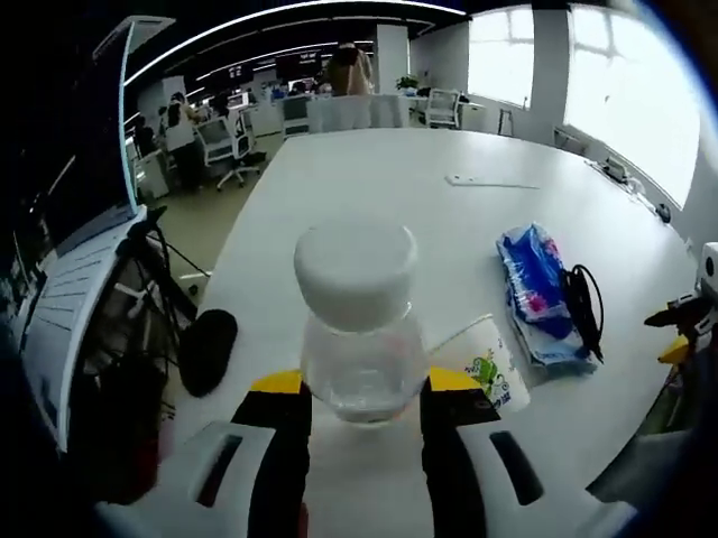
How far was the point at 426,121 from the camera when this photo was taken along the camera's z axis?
8.909 ft

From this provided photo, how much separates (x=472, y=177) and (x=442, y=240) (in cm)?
28.4

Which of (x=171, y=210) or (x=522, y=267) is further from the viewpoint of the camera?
(x=171, y=210)

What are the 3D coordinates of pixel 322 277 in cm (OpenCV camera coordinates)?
(-1.0, 0.2, 5.4)

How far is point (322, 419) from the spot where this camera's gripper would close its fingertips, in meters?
0.097

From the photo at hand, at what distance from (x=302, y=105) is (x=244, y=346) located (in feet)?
8.709

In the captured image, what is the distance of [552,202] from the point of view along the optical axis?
433 millimetres

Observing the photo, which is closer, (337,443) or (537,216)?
(337,443)

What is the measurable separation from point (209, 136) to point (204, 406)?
288.8 centimetres

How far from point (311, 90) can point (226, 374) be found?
10.692 ft

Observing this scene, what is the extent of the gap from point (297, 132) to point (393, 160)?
225.4 cm

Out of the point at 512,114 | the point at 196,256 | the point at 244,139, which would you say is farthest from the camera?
the point at 244,139

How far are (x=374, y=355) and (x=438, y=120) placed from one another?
11.434 ft

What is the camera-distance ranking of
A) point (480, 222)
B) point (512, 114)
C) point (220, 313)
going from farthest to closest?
point (512, 114)
point (480, 222)
point (220, 313)

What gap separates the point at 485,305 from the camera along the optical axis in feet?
0.808

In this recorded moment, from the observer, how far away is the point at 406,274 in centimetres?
5.6

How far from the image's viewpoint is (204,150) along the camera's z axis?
2.007 metres

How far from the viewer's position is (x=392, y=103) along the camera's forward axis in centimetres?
91.3

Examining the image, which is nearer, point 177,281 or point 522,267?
point 522,267

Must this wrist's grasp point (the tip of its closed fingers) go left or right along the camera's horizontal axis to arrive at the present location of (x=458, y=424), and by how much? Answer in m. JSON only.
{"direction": "right", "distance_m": 0.033}

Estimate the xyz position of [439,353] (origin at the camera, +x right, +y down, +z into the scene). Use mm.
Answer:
(54, 63, 161)

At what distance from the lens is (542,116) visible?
6.249ft

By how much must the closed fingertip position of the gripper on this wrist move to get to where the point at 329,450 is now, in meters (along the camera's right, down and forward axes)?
(-0.028, 0.099, 0.025)

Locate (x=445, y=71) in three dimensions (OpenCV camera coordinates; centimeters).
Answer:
(163.0, -401.1, 339.5)

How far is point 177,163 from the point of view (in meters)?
1.991

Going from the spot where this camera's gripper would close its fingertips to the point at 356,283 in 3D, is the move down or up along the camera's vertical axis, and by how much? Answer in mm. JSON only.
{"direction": "up", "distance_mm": 47}

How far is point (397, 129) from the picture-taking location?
871mm
